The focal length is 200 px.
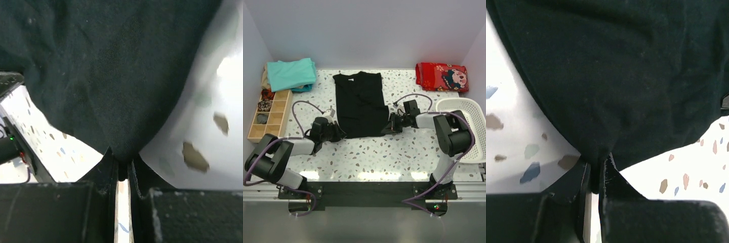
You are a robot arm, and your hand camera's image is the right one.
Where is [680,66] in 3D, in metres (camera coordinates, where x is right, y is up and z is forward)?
(0.078, 0.059, 0.211)

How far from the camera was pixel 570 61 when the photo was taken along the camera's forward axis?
141 millimetres

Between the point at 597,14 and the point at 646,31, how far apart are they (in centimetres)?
5.3

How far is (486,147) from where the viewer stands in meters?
0.114

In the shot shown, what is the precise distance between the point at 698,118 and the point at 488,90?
8.00 inches

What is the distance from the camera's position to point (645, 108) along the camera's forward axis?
0.593ft

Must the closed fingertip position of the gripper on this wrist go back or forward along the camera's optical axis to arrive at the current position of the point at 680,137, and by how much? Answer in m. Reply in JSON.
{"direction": "forward", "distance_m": 0.059}

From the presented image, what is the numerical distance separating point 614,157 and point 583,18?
109 mm

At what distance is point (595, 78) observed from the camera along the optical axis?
15.1 cm

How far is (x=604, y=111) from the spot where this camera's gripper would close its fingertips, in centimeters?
3.4

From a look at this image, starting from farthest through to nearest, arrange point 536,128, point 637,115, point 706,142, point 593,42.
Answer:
point 706,142 → point 637,115 → point 593,42 → point 536,128

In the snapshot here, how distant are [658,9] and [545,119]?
14.9 cm

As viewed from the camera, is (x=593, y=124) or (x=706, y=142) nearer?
(x=593, y=124)

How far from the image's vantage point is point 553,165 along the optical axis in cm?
13.8

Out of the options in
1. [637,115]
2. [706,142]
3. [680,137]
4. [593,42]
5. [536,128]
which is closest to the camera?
[536,128]

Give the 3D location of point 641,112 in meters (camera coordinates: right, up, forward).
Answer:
(0.030, 0.008, 0.177)

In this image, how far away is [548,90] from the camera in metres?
0.131

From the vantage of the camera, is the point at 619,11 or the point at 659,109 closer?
the point at 619,11

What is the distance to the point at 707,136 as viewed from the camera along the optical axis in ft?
0.818

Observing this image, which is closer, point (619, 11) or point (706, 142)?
point (619, 11)

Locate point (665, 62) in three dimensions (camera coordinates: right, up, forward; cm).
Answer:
(5.8, 5.9, 19.6)

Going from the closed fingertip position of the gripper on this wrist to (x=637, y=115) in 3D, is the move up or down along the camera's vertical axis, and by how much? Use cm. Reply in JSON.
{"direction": "up", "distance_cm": 3.1}

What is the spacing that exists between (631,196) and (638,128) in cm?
10.5

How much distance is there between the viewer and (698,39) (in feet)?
0.749

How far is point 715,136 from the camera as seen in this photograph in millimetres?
261

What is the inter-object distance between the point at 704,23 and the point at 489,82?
0.240 meters

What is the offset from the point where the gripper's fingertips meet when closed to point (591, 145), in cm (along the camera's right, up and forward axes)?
(-0.4, 0.9, -0.6)
